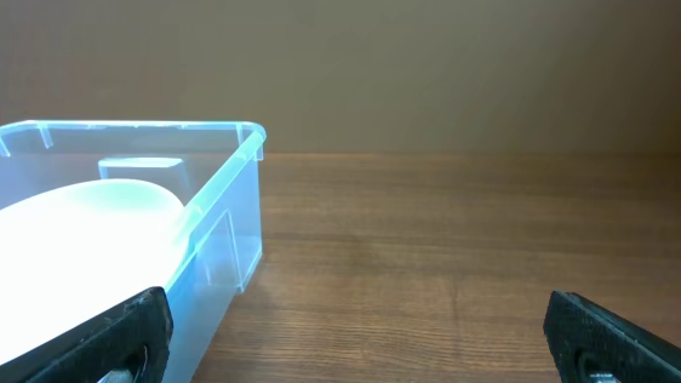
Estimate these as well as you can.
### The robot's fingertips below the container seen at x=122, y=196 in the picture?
Yes.

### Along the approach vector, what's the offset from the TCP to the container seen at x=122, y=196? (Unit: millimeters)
Approx. 234 millimeters.

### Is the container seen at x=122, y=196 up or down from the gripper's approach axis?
Down.

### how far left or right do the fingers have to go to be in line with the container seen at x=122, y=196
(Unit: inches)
8.8 inches left.

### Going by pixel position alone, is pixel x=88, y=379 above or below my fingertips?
Below.

